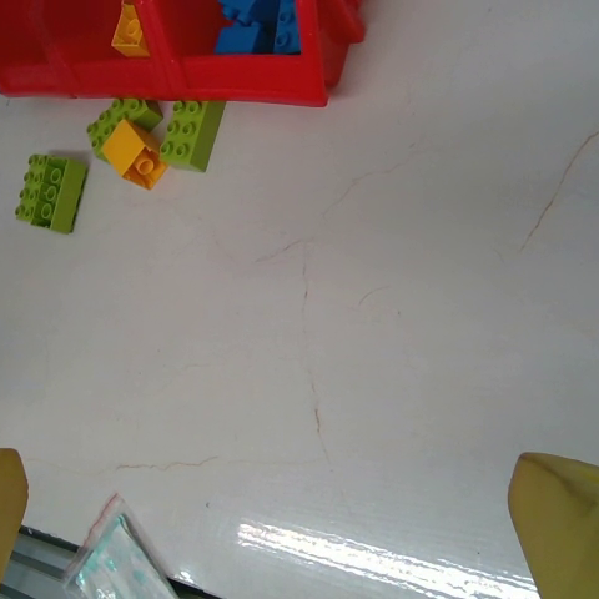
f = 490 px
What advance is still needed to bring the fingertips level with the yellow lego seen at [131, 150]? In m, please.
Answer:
0.308
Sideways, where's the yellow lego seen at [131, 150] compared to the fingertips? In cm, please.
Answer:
left by 10.1
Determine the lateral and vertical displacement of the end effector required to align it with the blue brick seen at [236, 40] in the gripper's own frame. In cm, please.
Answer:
left by 2.0; up by 8.0
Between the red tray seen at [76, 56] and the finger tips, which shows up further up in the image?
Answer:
the red tray seen at [76, 56]
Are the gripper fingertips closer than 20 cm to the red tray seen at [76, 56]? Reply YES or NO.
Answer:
NO
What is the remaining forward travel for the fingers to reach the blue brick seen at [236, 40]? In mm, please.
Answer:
293
